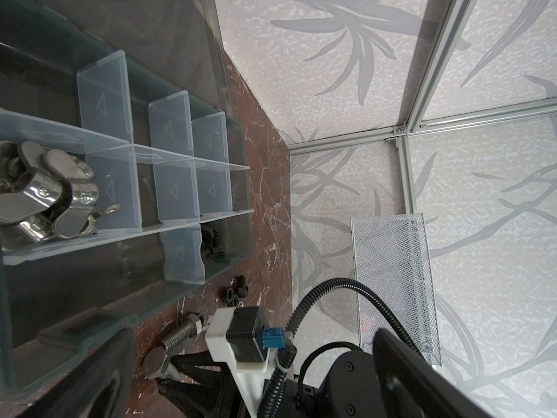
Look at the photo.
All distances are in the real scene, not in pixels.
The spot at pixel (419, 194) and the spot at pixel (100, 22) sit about 824 mm from each other.
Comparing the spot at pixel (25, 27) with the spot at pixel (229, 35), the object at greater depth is the spot at pixel (229, 35).
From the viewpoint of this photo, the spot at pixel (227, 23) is 420 mm away.
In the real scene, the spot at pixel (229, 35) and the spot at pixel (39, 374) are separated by 513 mm, point to point.
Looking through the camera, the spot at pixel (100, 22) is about 200 mm away.
